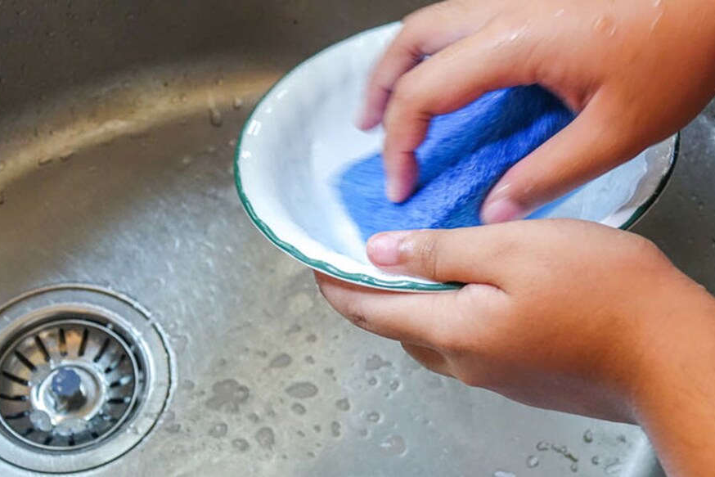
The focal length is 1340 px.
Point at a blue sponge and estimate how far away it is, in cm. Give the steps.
Location: (456, 161)
Endpoints: (355, 222), (559, 101)
Size in pixels = √((559 − 355)² + (222 − 101)²) = 237 px
True size ≈ 10.0 cm
Depth = focal length × true size / size in pixels = 1340 × 10.0 / 237 = 56.5 cm
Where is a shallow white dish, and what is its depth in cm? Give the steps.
Location: (330, 144)
Endpoints: (239, 151), (656, 195)
Size in pixels = √((656 − 239)² + (195 − 151)²) = 419 px
True size ≈ 18.8 cm
Depth = focal length × true size / size in pixels = 1340 × 18.8 / 419 = 60.1 cm
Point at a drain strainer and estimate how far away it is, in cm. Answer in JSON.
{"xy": [65, 378], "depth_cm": 70.7}
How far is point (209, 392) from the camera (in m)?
0.70
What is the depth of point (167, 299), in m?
0.74
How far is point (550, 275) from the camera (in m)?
0.50
